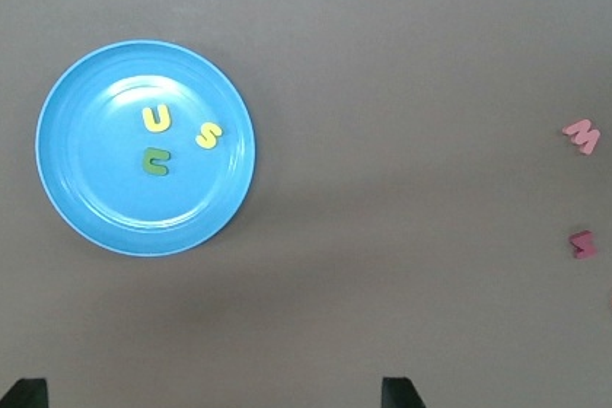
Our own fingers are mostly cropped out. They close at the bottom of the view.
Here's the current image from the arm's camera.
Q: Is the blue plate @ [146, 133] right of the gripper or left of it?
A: Left.
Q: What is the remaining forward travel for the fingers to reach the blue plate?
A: 36.9 centimeters.
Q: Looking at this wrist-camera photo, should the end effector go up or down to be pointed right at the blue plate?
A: Up.
